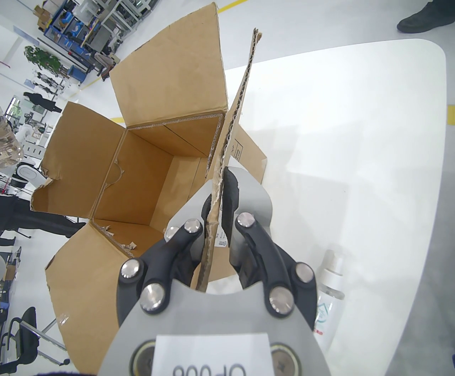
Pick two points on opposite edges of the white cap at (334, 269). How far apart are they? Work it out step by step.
Real size: about 4.8 cm
Edge pixels: (329, 287), (339, 252)
Size in pixels = sqrt((339 - 329)^2 + (287 - 252)^2) = 36 px
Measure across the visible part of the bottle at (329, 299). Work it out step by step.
Real size: about 12.8 cm
Edge pixels: (327, 351), (332, 251)
Size in pixels = sqrt((332 - 327)^2 + (351 - 251)^2) = 100 px
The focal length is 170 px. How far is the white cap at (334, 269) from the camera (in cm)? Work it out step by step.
Depth = focal length * real size / size in pixels = 170 * 4.8 / 36 = 22.7 cm
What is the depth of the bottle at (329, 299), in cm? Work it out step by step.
Depth = focal length * real size / size in pixels = 170 * 12.8 / 100 = 21.8 cm
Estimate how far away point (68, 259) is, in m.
0.287
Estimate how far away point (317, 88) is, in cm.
33.4
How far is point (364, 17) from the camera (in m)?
0.962
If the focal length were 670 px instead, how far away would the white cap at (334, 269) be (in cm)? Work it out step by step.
Depth = focal length * real size / size in pixels = 670 * 4.8 / 36 = 89.3 cm
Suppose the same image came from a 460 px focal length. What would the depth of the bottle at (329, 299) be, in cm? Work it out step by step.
Depth = focal length * real size / size in pixels = 460 * 12.8 / 100 = 58.9 cm
